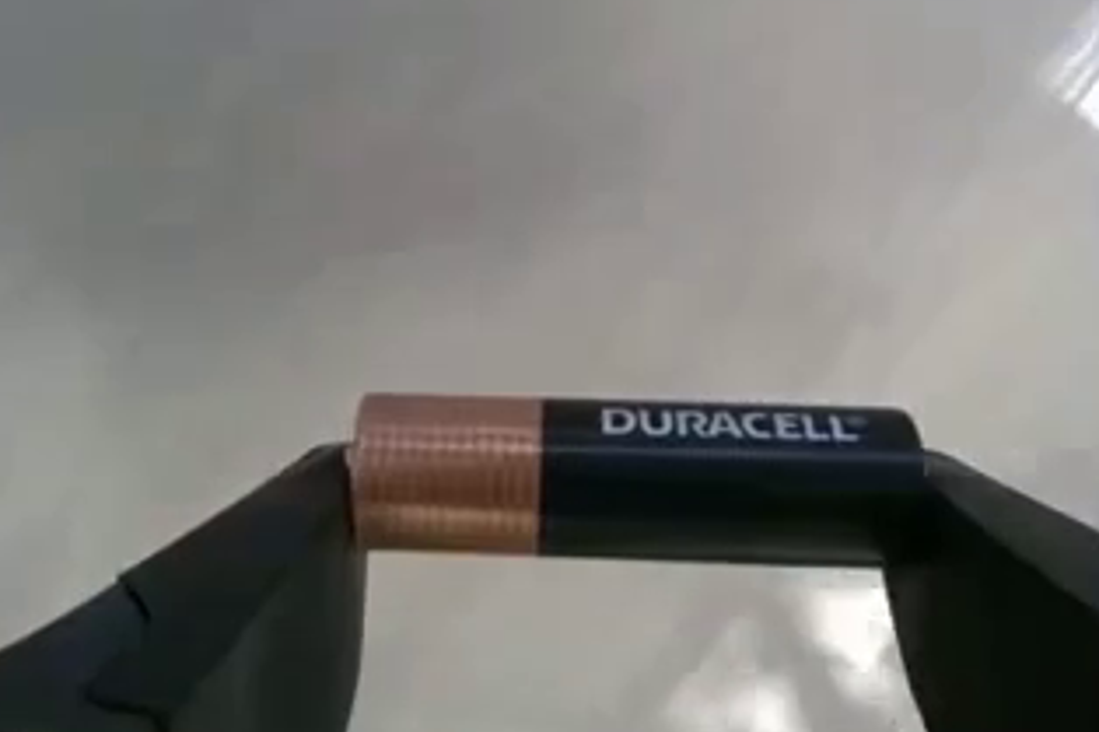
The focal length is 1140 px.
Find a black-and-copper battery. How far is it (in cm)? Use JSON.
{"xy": [652, 481], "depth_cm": 9.3}
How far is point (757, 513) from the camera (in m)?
0.093
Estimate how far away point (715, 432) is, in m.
0.095
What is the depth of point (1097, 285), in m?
0.161
